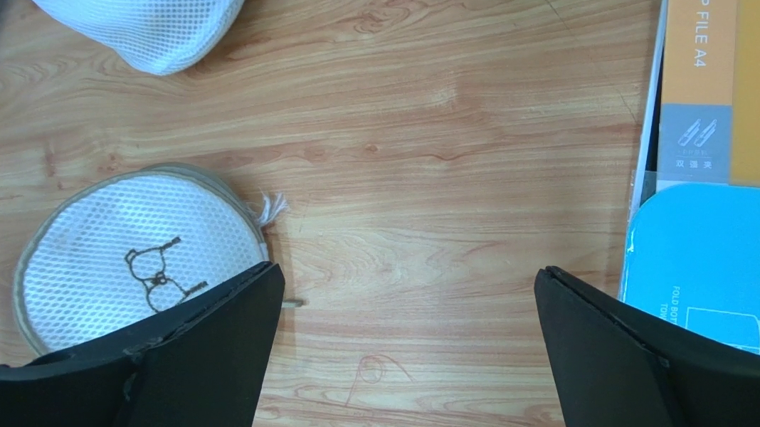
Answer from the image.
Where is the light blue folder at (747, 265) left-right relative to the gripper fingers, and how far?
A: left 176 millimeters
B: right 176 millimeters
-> B
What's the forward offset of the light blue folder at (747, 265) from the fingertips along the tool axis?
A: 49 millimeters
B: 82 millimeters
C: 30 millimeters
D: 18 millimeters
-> A
